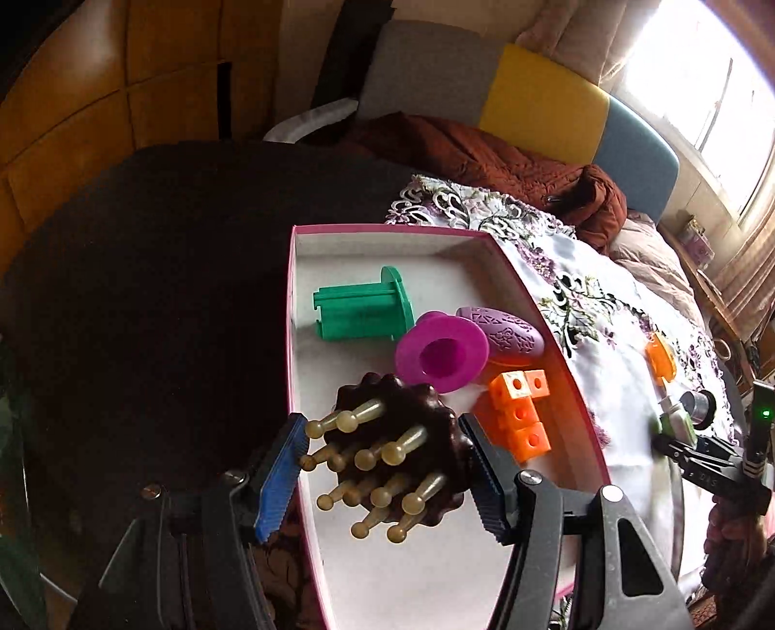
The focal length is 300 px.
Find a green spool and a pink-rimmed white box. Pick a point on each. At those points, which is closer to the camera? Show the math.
Green spool: at (364, 310), depth ~ 18.4 cm
Pink-rimmed white box: at (387, 231), depth ~ 24.8 cm
Depths: 18.4 < 24.8
Closer to the camera: green spool
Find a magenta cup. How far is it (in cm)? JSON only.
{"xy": [441, 356], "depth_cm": 18.1}
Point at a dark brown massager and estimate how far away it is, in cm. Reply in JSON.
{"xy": [412, 436], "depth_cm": 8.9}
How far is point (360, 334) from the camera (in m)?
0.194
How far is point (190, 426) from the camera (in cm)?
15.5
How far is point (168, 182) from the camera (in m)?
0.309
